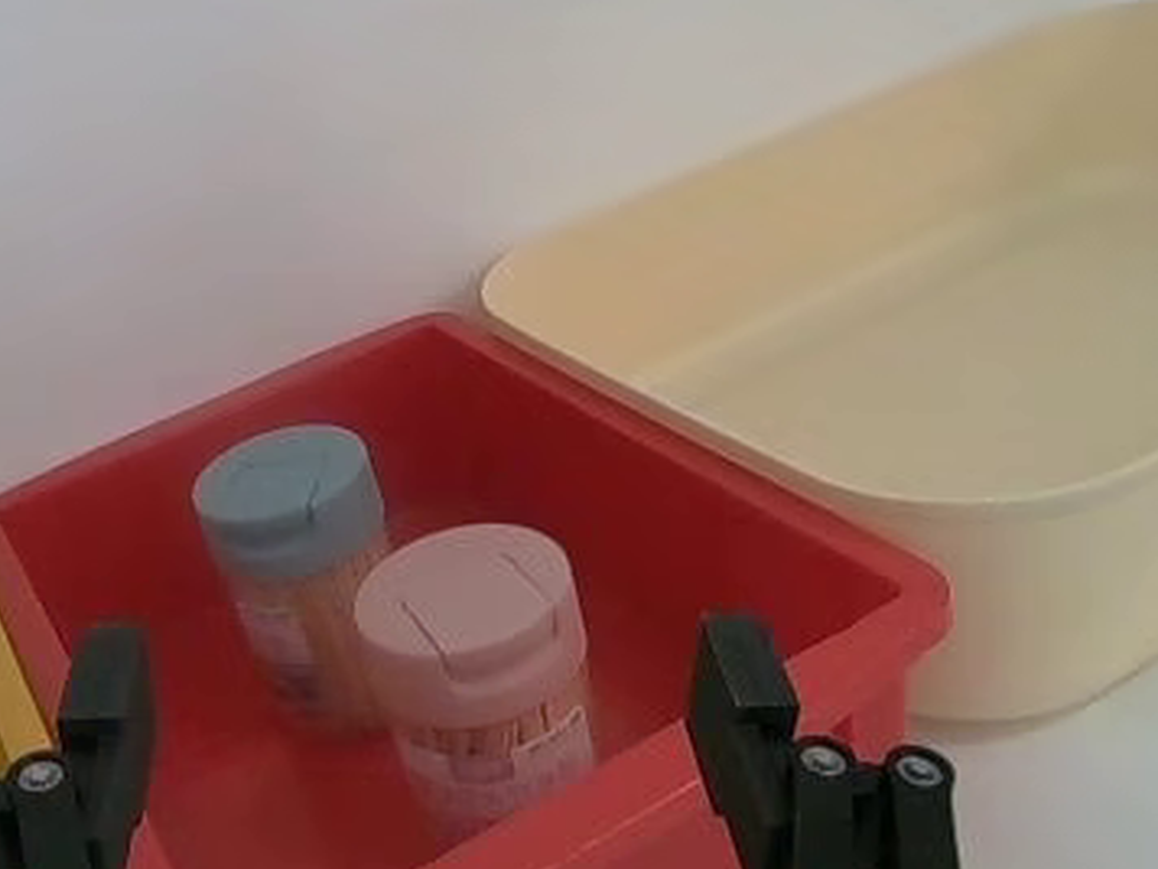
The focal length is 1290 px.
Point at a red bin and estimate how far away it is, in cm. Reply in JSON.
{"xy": [850, 603], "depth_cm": 26.8}
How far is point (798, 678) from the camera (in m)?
0.244
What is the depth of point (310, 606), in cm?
33.1
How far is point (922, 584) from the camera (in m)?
0.252
